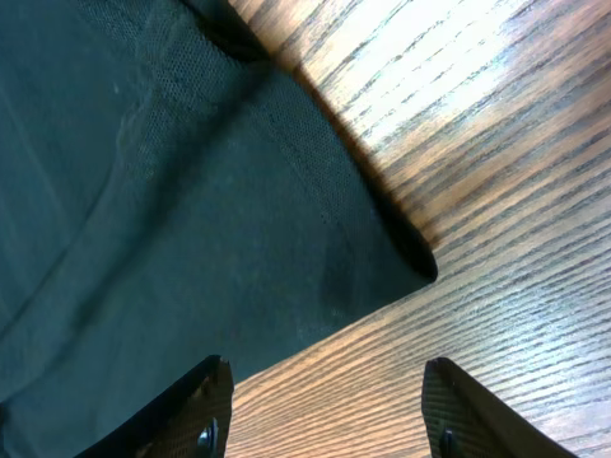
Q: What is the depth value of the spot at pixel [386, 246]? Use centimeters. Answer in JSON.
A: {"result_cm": 13.3}
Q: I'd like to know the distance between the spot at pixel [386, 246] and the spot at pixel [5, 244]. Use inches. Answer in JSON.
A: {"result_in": 9.1}
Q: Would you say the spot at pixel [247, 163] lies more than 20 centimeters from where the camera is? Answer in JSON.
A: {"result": false}
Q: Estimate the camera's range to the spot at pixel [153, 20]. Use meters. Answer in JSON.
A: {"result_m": 0.138}
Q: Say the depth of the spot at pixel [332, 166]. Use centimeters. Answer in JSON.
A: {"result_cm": 13.1}
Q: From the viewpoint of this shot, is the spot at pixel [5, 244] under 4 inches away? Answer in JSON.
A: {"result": false}
